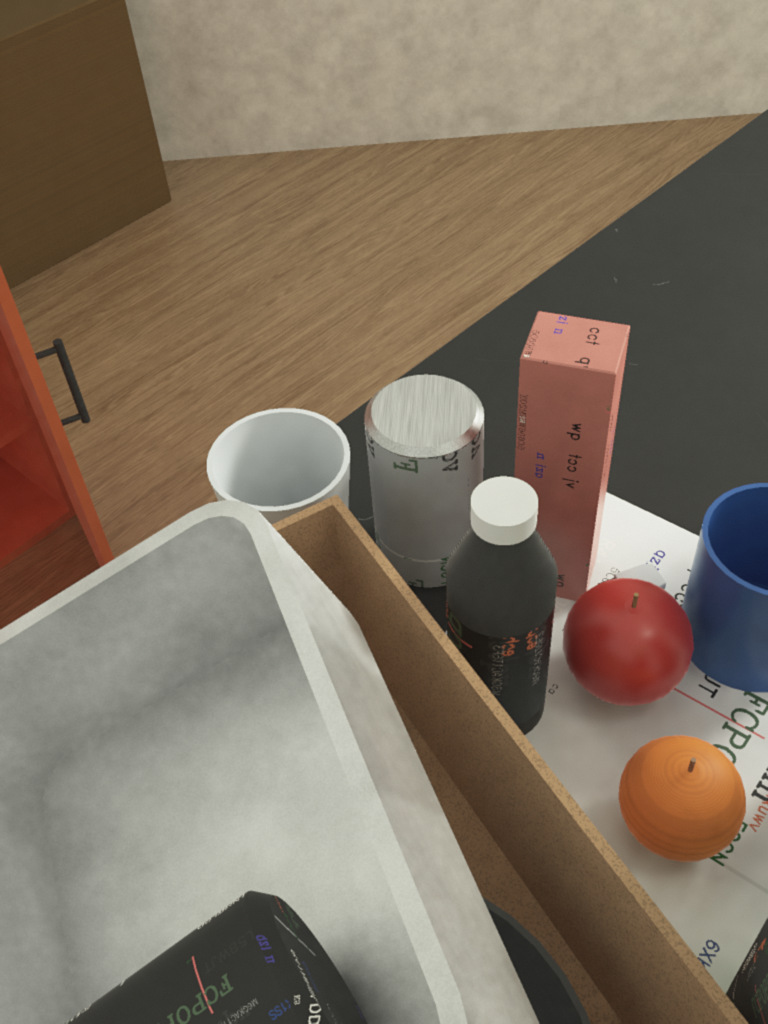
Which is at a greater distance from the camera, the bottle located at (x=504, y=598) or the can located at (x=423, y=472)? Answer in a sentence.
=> Ranking the bottle located at (x=504, y=598) and the can located at (x=423, y=472) by depth, the farther comes out as the can.
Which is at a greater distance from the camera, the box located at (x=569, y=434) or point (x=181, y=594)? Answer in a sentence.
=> Ranking the box located at (x=569, y=434) and point (x=181, y=594) by depth, the farther comes out as the box located at (x=569, y=434).
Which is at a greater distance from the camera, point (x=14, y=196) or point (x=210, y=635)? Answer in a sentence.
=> Ranking point (x=14, y=196) and point (x=210, y=635) by depth, the farther comes out as point (x=14, y=196).
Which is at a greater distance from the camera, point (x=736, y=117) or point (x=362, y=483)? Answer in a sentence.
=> Ranking point (x=736, y=117) and point (x=362, y=483) by depth, the farther comes out as point (x=736, y=117).
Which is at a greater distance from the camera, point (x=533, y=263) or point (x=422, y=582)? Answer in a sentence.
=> Ranking point (x=533, y=263) and point (x=422, y=582) by depth, the farther comes out as point (x=533, y=263).
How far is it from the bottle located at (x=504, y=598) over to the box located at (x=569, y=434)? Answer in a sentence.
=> The bottle located at (x=504, y=598) and the box located at (x=569, y=434) are 0.103 meters apart.
